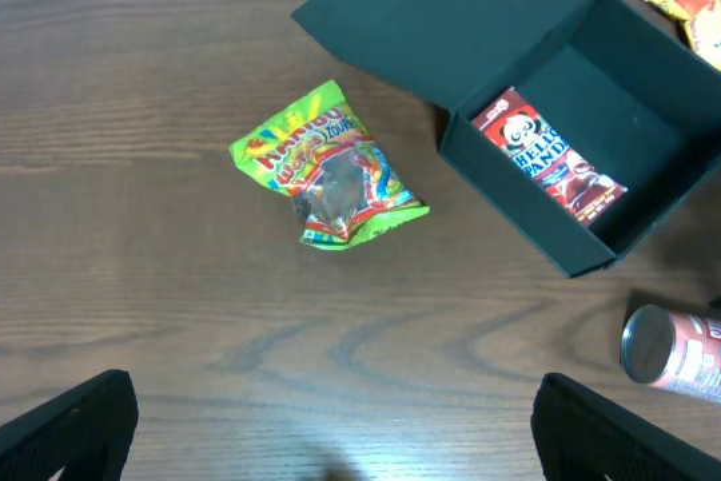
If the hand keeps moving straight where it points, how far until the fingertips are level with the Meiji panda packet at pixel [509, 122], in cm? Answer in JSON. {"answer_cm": 34}
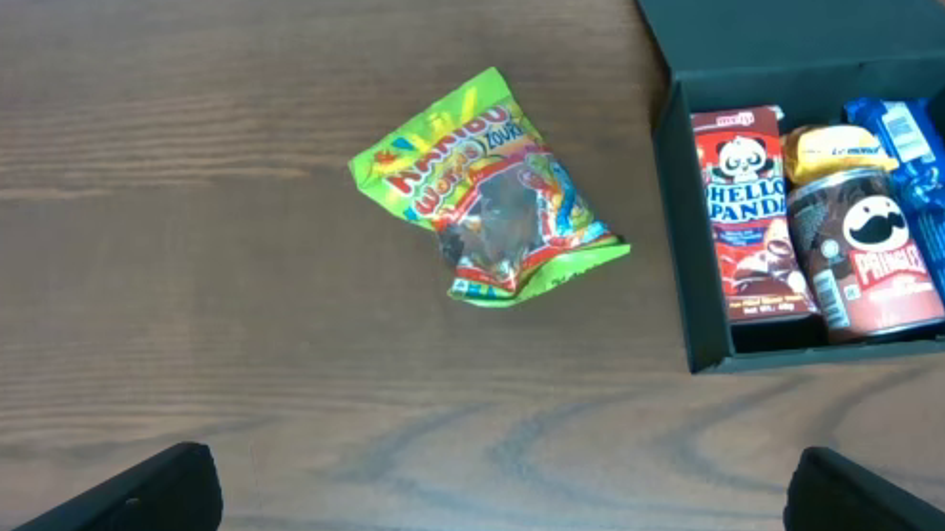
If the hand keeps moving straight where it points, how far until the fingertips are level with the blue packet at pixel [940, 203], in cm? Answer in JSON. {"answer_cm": 30}
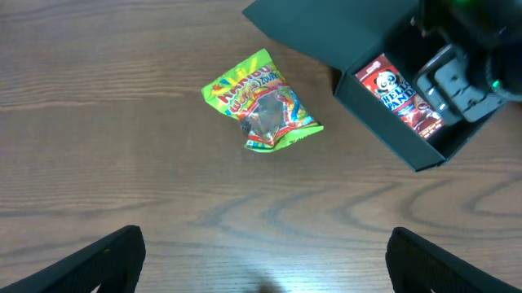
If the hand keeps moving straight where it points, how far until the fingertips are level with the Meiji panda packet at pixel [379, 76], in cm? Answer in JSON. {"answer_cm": 33}
